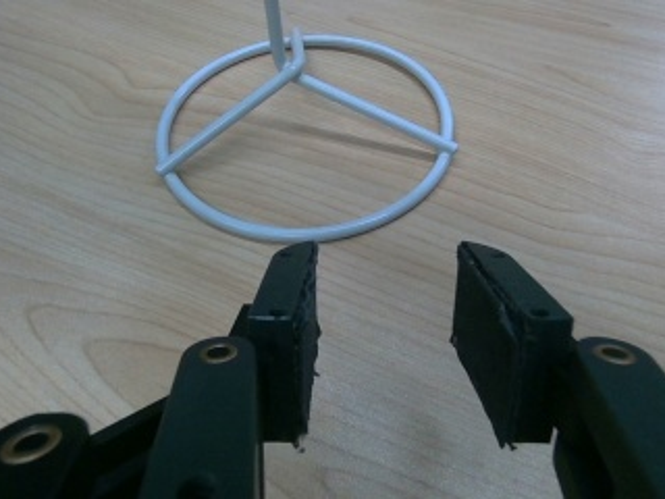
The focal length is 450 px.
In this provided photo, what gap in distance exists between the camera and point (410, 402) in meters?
0.14

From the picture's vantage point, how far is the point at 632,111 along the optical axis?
210 millimetres

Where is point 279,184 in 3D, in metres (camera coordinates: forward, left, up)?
(0.191, 0.022, 0.028)

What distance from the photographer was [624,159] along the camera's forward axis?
19.3 cm

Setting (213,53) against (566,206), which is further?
(213,53)

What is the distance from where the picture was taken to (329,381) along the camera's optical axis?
0.467ft

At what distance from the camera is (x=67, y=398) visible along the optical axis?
0.14 metres

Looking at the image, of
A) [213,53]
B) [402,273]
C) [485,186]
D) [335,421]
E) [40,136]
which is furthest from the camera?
[213,53]

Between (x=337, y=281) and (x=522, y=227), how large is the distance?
7.6 cm

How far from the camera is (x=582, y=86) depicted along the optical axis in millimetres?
222

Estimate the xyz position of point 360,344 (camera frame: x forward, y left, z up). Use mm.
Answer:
(149, -9, -31)

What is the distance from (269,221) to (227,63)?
4.29 inches

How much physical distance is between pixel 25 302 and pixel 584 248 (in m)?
0.21

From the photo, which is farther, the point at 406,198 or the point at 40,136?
the point at 40,136

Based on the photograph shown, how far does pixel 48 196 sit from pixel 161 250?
0.200 ft

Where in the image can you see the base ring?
(304, 134)

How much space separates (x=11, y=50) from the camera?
0.841 ft

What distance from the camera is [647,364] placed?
6.4cm
